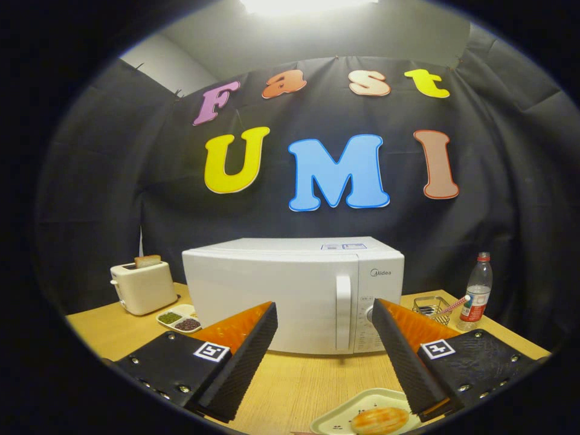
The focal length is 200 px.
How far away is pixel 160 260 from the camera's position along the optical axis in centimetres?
55.7

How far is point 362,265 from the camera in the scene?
0.263 m

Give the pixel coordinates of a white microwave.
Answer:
[293,293]

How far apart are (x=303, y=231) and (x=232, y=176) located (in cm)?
37.8

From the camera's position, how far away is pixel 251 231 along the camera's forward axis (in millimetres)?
714

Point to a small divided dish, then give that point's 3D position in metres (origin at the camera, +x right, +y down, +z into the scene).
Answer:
(179, 318), at (-0.332, 0.315, 0.427)

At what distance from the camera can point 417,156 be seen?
1.794ft

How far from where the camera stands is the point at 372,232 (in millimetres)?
584

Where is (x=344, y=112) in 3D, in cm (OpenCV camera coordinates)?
(19.1, -47.3, 64.9)

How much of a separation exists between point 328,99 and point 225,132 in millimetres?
482

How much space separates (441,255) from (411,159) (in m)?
0.394

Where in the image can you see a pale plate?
(356, 411)

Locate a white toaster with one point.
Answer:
[142, 287]

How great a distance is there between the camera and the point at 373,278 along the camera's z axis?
0.259 m

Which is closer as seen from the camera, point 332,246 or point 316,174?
point 332,246

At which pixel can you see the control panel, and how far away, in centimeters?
(379, 287), 25.6 centimeters

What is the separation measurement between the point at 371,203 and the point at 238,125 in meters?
0.684

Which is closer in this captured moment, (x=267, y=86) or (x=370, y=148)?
(x=370, y=148)

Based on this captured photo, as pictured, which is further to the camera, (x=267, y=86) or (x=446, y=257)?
(x=267, y=86)

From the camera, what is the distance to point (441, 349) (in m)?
0.048

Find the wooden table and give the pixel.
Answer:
(295, 386)

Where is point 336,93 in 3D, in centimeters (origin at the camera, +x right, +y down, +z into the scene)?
(16.7, -61.1, 66.8)

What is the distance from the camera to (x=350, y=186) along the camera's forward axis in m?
0.617
